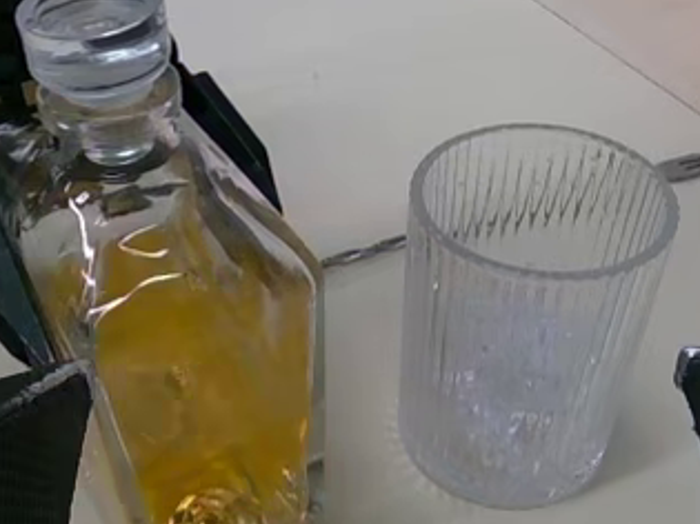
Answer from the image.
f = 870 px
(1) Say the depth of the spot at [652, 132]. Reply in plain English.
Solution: The distance between the lens and the spot at [652, 132] is 42.6 centimetres.
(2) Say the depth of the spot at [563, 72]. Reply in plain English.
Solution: The distance between the lens and the spot at [563, 72] is 47.0 centimetres.
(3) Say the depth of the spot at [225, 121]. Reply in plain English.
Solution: The distance between the lens and the spot at [225, 121] is 25.4 centimetres.
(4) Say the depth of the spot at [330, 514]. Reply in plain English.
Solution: The distance between the lens and the spot at [330, 514] is 26.2 centimetres.
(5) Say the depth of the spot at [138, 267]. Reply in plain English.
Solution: The distance between the lens and the spot at [138, 267] is 17.2 centimetres.
